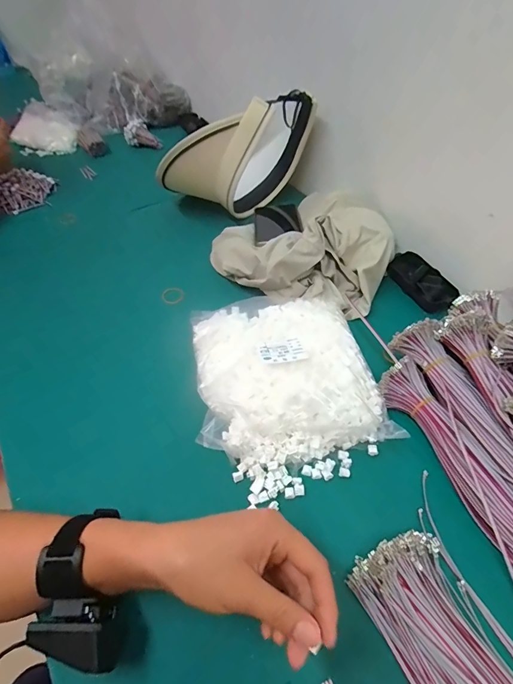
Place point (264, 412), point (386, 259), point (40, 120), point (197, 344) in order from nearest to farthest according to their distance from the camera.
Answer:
point (264, 412) < point (197, 344) < point (386, 259) < point (40, 120)

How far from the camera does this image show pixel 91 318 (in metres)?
0.862

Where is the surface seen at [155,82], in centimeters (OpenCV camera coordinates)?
(-27.9, -71.3, 104.7)

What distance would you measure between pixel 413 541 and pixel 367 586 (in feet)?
0.177

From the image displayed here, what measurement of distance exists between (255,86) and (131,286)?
1.859 feet

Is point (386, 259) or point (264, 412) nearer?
point (264, 412)

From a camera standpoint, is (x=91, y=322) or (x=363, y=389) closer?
(x=363, y=389)

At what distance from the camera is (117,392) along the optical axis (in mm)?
982

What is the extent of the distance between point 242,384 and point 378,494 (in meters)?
0.171

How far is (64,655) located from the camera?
0.866 ft

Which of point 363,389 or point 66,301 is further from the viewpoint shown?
point 66,301

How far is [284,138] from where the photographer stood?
657 millimetres

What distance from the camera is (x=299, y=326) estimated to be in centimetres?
44.8

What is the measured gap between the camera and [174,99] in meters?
0.933

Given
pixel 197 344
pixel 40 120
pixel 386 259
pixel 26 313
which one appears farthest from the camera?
pixel 40 120

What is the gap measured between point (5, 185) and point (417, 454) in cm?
83.9

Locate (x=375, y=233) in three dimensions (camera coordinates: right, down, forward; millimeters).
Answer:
(163, -148, 520)

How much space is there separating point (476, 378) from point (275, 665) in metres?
0.307

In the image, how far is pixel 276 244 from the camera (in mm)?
515

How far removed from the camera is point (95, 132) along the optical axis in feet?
2.984

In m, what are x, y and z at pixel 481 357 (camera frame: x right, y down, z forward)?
(0.224, 0.015, 0.381)

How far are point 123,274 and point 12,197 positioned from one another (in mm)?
244

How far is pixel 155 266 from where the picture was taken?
84.6 cm
